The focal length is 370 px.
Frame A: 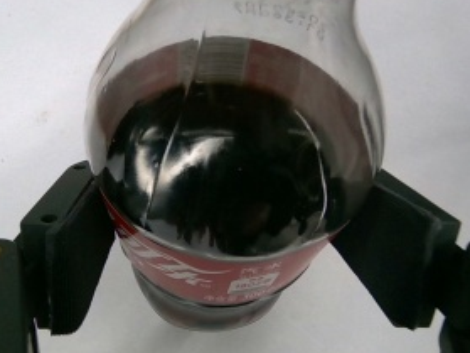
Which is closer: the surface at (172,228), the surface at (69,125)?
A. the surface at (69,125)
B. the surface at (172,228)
B
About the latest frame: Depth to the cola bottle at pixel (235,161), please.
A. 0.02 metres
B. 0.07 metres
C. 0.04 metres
B
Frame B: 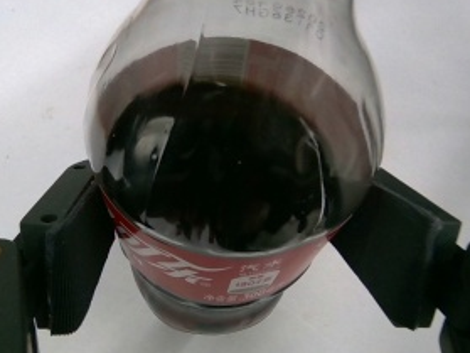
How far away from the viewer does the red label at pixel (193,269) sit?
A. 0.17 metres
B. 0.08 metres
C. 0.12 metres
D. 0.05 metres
B
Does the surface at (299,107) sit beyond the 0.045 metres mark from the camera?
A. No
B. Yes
B
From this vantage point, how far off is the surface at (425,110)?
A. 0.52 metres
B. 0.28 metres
B
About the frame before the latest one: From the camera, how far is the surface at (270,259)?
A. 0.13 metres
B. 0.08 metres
B
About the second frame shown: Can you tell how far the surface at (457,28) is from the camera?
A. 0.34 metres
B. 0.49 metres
A
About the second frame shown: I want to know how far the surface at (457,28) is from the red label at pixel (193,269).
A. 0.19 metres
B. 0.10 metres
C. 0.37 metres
C
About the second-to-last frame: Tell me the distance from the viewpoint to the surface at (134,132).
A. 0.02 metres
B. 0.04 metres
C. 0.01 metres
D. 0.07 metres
D
